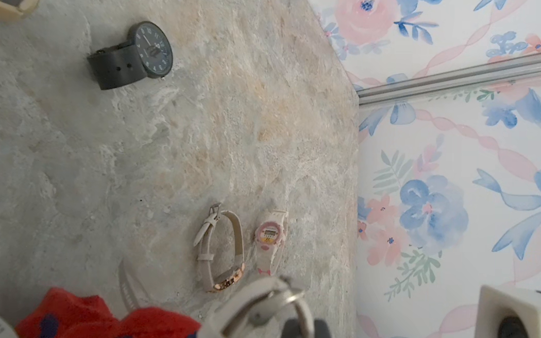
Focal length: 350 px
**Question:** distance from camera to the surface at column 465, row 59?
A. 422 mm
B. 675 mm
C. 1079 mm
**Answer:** B

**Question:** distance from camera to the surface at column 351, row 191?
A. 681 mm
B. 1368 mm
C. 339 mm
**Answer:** A

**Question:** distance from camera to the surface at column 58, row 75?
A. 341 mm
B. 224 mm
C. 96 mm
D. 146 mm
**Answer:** B

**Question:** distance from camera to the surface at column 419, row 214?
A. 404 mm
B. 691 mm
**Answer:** B

